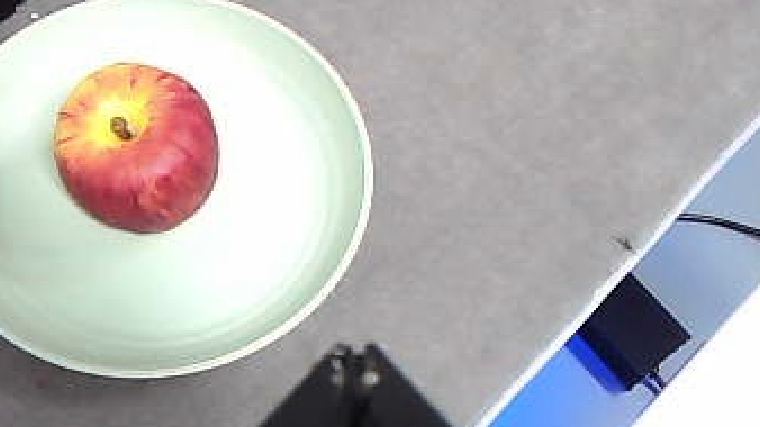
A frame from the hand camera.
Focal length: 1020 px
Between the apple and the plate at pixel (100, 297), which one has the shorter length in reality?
The apple.
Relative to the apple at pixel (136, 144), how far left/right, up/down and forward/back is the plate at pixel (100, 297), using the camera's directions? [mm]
22 mm to the left, 68 mm down and 30 mm forward.
